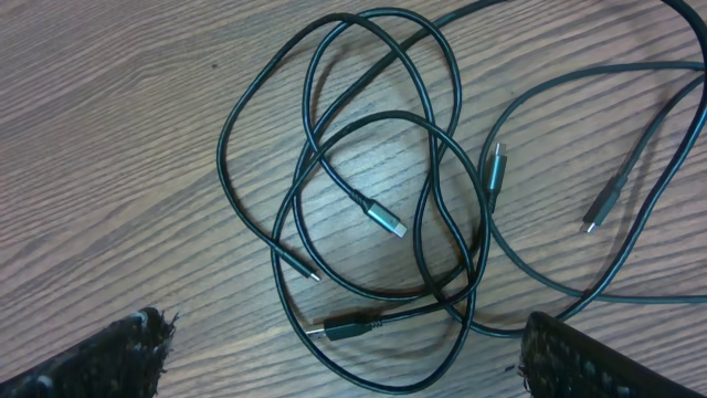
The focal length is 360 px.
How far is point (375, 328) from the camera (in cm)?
23.5
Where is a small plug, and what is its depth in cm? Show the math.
Location: (610, 194)
Endpoints: (584, 232), (622, 177)
Apparent span = sqrt((622 - 584)**2 + (232 - 177)**2) = 67 px
True span ~ 4.1 cm
Depth = focal length * true span / apparent span = 360 * 4.1 / 67 = 22.0 cm
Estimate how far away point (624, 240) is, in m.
0.22
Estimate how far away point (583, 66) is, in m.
0.23
